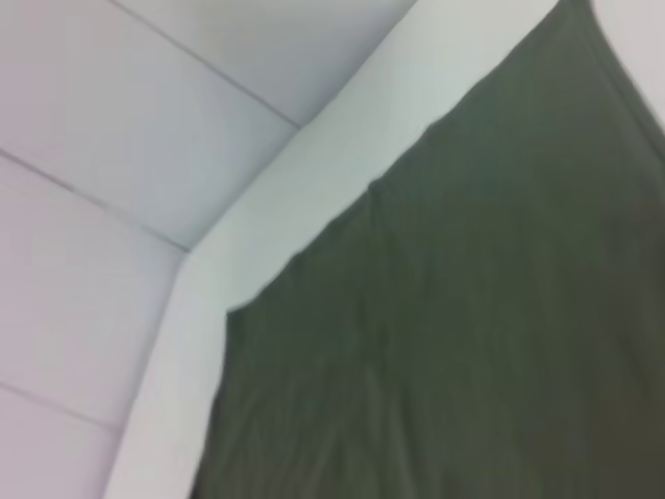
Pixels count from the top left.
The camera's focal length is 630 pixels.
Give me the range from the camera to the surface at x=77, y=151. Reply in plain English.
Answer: I'd say 107.3 cm.
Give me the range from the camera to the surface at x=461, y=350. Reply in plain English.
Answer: I'd say 40.3 cm.
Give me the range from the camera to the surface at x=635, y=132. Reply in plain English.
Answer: I'd say 37.2 cm.
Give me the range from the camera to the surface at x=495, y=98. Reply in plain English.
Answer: I'd say 52.8 cm.
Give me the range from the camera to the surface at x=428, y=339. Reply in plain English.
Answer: I'd say 43.8 cm.
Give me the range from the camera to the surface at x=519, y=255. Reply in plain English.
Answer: I'd say 40.2 cm.
